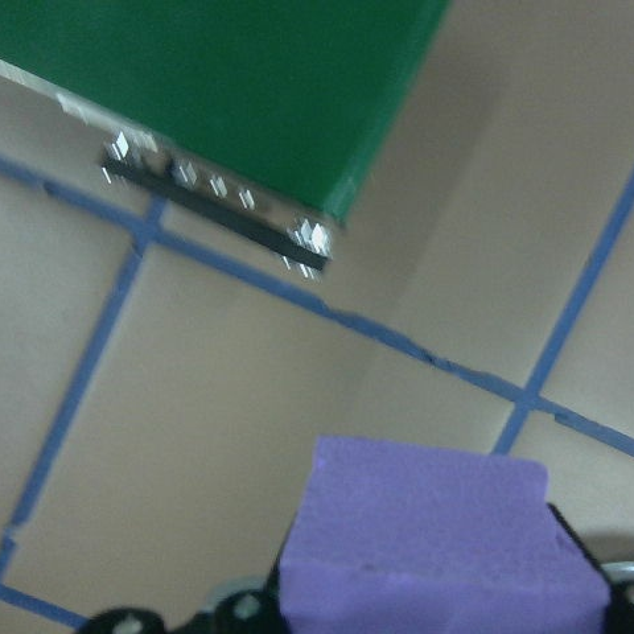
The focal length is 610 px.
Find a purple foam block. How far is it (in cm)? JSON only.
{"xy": [415, 540], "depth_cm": 12.2}
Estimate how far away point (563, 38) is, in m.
0.334
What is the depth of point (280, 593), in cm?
11.3
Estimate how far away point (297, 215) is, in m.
0.294
